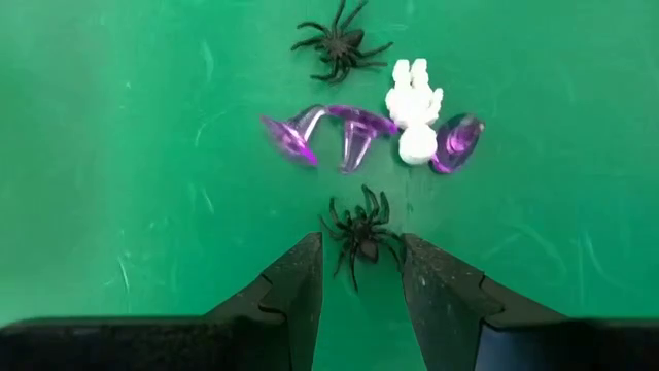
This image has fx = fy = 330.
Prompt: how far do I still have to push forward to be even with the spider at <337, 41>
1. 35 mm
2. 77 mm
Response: 1

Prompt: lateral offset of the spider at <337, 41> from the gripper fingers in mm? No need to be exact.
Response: Left 8 mm

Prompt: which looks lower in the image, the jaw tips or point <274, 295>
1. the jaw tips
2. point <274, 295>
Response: 2

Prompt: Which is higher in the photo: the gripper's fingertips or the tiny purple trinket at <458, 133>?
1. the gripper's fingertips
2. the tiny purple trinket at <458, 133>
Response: 2

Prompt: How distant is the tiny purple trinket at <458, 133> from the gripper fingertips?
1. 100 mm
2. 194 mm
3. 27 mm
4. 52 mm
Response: 4

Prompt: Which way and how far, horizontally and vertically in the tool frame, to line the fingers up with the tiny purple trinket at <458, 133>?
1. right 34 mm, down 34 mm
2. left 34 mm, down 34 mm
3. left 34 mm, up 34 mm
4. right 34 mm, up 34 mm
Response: 4

